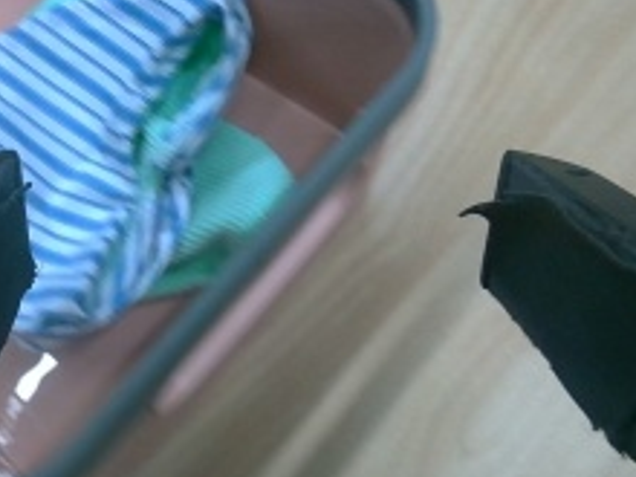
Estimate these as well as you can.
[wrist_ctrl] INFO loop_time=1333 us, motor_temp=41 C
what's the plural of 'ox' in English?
oxen
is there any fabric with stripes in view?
Yes, there's striped fabric in view.
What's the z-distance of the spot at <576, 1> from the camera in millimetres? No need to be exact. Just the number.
300
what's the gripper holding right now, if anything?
nothing, it looks empty
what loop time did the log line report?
1333 us
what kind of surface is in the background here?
light wood-look surface
